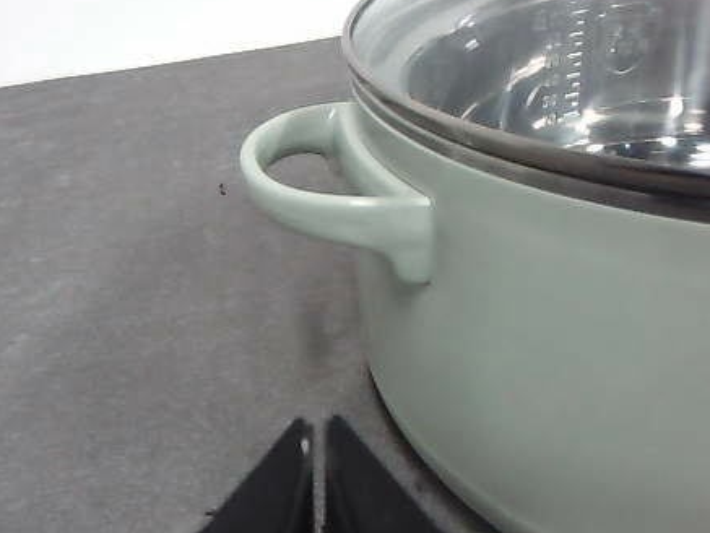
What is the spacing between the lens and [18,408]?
0.318 meters

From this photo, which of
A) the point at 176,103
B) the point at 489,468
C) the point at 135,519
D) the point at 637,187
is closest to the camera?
the point at 637,187

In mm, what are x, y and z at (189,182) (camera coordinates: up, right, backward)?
(56, -110, -487)

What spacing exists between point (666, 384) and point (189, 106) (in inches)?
20.74

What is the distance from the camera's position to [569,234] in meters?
0.150

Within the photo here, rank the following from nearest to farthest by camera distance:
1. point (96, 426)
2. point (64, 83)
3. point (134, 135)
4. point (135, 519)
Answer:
point (135, 519) < point (96, 426) < point (134, 135) < point (64, 83)

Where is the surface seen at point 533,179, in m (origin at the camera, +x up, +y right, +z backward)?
(0.018, 0.036, -0.151)

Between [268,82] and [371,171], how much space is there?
0.473 m

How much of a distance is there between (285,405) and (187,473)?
0.048 meters

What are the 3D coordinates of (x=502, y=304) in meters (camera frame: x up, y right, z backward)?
(-0.009, 0.034, -0.173)

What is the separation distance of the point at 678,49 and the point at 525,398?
0.217 m

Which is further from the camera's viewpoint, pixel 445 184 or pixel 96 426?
pixel 96 426

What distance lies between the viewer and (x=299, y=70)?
25.81 inches

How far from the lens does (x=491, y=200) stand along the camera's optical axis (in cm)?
16.0

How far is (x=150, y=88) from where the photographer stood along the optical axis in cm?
66.2

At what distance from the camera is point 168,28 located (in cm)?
69.2

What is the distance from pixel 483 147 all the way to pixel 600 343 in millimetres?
48

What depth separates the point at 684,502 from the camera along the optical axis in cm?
16.5

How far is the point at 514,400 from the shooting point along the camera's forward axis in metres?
0.186

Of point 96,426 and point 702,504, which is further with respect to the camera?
point 96,426

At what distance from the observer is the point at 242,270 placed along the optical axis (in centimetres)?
39.0

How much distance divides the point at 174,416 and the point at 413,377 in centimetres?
12.6

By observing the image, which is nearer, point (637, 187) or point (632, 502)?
point (637, 187)
